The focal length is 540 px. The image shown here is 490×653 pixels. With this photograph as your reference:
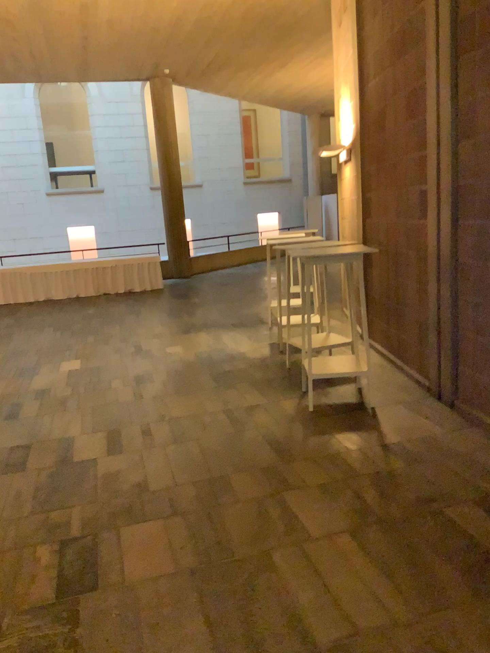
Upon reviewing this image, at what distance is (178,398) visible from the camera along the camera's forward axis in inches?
180

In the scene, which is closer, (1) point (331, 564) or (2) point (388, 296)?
(1) point (331, 564)

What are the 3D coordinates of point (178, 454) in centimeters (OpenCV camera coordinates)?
(-42, 87, 348)

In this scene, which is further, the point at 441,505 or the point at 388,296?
the point at 388,296

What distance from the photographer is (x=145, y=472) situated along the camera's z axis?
3254 millimetres

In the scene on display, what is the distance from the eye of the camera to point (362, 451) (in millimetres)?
3305

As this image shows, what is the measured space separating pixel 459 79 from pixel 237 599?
322cm

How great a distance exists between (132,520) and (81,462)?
0.86 metres

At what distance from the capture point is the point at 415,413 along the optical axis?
3.84 meters

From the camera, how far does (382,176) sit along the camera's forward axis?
4918mm

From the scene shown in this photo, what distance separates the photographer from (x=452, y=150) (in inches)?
142

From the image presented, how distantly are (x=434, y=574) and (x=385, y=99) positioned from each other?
3.93 m

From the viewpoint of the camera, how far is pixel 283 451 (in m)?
3.40

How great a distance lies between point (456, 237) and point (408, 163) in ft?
3.19

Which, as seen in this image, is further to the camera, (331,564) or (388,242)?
(388,242)

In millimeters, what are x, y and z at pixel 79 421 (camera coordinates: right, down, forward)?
(-1267, 782, 4164)

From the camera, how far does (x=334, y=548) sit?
7.86 feet

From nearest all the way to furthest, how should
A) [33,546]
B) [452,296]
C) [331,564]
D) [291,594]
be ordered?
[291,594] → [331,564] → [33,546] → [452,296]

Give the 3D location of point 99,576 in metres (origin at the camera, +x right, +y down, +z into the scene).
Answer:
(-0.62, 1.11, 2.33)

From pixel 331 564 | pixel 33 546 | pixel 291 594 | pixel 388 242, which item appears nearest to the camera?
pixel 291 594

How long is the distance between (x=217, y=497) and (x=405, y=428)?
1.42 meters

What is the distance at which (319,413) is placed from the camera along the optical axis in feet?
13.1

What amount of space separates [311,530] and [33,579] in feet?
4.10
